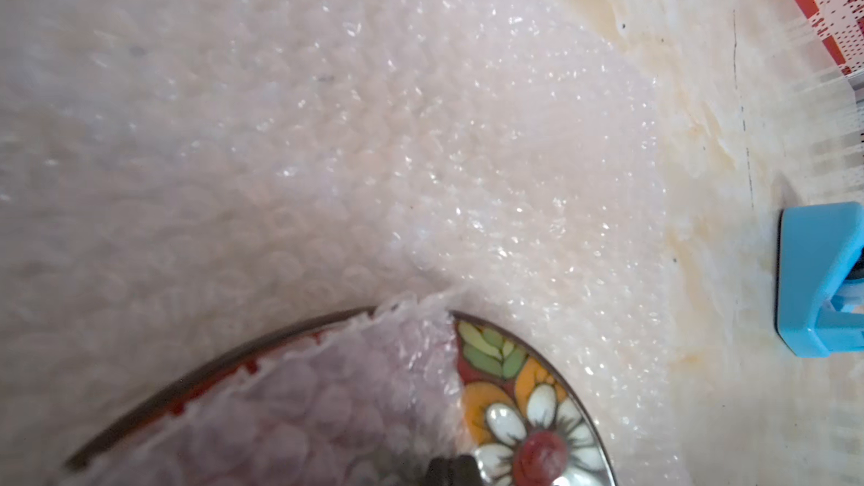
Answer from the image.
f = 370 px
> Is the blue tape dispenser at pixel 822,278 farther left than the robot hand? (yes/no)
No.
> The blue tape dispenser at pixel 822,278 doesn't move. Which way, right or left, does the bubble wrap at pixel 315,142 need to travel in the image to reach it?
Right.
> In terms of the image's left and right, which way does the plate at pixel 538,455 go to reach the bubble wrap at pixel 315,142?
Left.
> The bubble wrap at pixel 315,142 is where the blue tape dispenser at pixel 822,278 needs to go. Does it have to move closer to the camera or farther from the camera?
Closer.
> For the gripper to move toward the bubble wrap at pixel 315,142, is the correct image-space direction up or down?
Up.
> Is the blue tape dispenser at pixel 822,278 farther from or closer to the camera than the plate at pixel 538,455? State which.
Farther.
> If the robot picked up the plate at pixel 538,455, which way would it have to carry it in the image to reach the blue tape dispenser at pixel 822,278, down or up?
Up.
